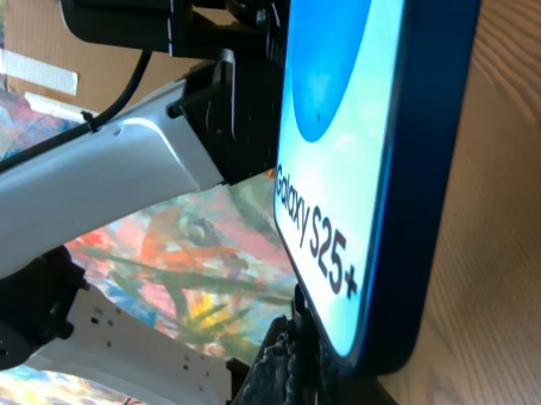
point-to-point distance the point at (219, 372)–the point at (30, 181) (inches) = 11.7
point-to-point distance the point at (52, 107)–the point at (120, 69) (inches) = 6.9
point-to-point distance the point at (152, 345)–the point at (7, 273) (inches) = 6.3
range to the point at (7, 273) (inches) = 10.6
depth of the point at (219, 372) (inches) = 17.0
lens-to-point at (152, 345) distance (inches) = 15.2
the point at (37, 241) range from camera (inches) = 10.0
the point at (120, 69) distance from lens (inches) = 30.0
